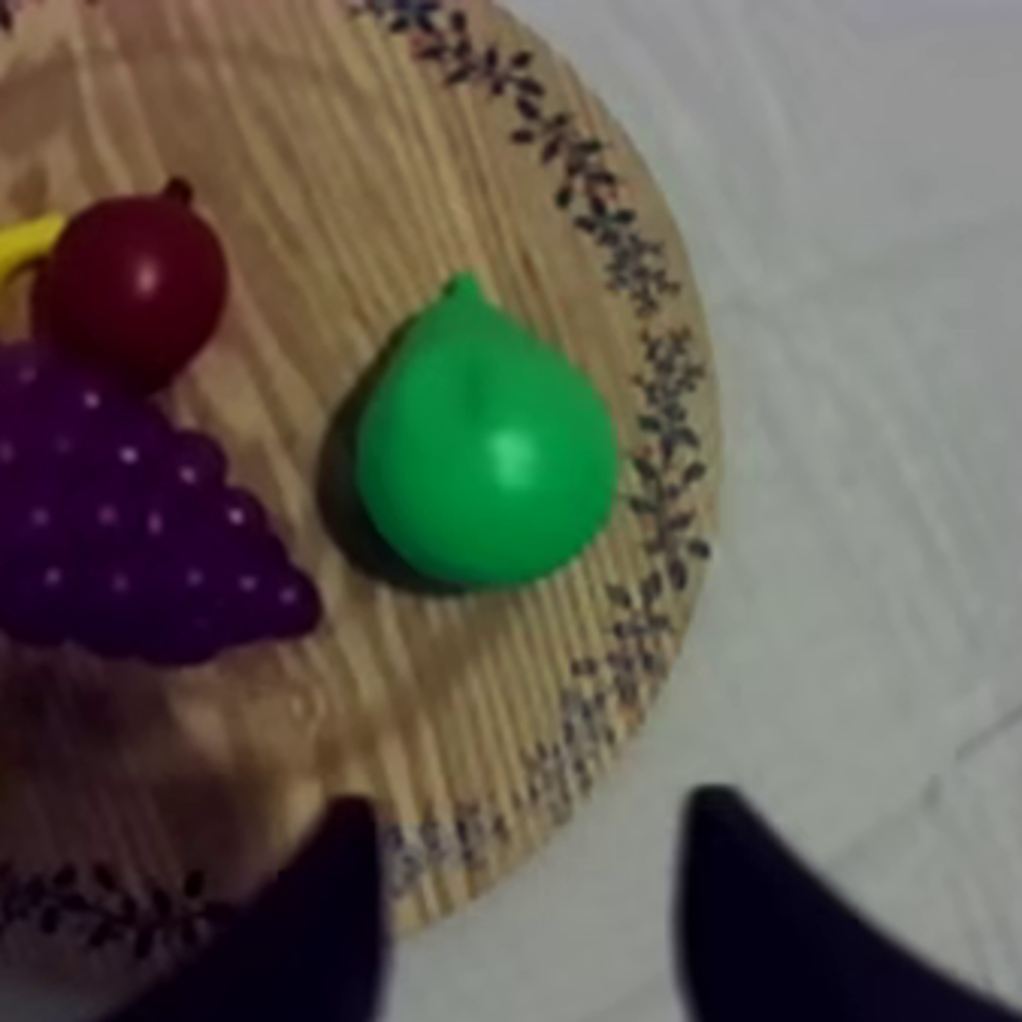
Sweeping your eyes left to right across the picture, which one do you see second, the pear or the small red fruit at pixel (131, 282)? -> the pear
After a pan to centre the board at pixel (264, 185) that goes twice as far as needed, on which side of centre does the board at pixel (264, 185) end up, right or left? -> right
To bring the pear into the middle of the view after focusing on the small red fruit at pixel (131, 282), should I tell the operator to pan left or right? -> right
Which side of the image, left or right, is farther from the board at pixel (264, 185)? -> right
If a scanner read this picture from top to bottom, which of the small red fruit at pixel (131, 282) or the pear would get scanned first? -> the small red fruit
